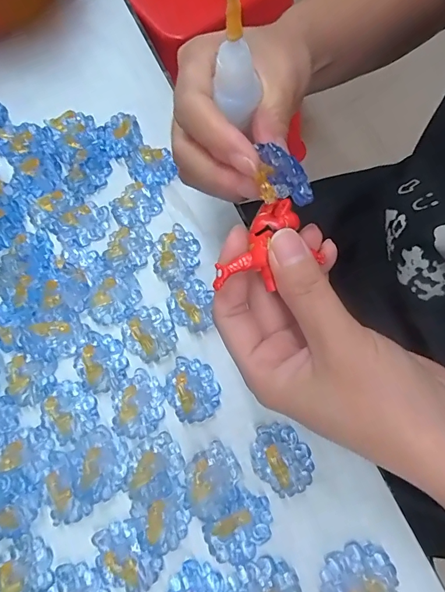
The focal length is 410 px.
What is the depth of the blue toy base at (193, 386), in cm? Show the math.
Edge pixels: (193, 359), (193, 423)
Actual size: about 3.8 cm
Size in the image = 423 - 359 = 64 px
Depth = focal length * actual size / size in the image = 410 * 3.8 / 64 = 24.3 cm
